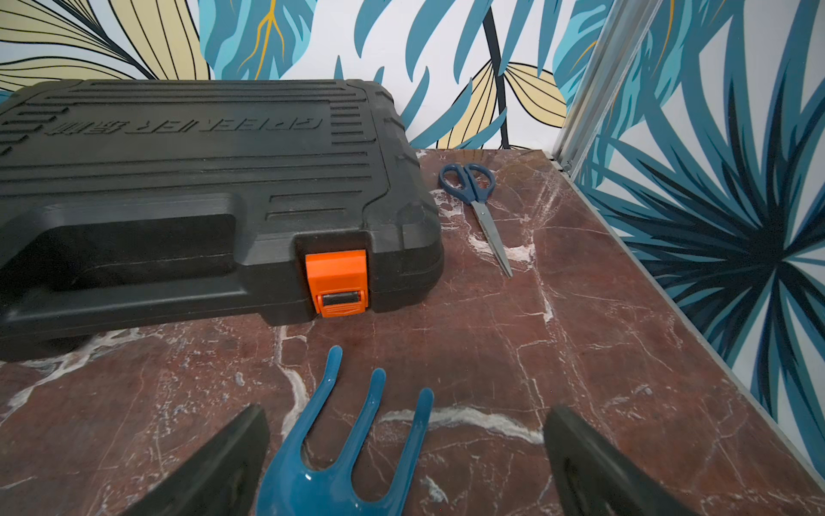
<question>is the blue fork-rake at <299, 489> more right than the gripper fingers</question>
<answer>Nope.</answer>
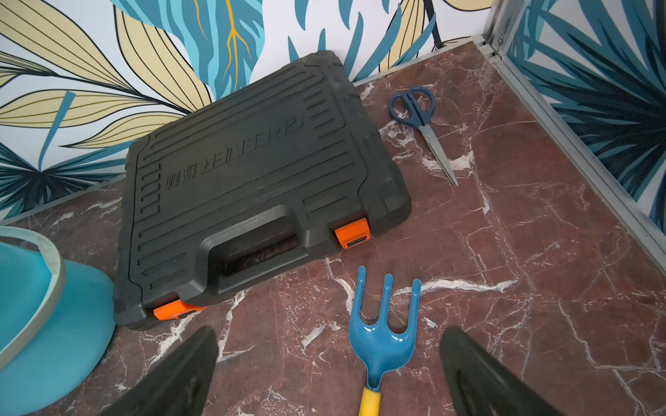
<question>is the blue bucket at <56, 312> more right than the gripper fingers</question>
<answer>Nope.</answer>
